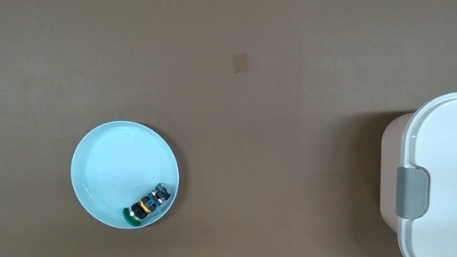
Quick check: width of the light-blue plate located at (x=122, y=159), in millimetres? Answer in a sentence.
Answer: For the light-blue plate located at (x=122, y=159), the width is 186 millimetres.
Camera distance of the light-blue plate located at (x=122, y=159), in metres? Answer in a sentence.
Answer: The range from the camera to the light-blue plate located at (x=122, y=159) is 0.558 metres.
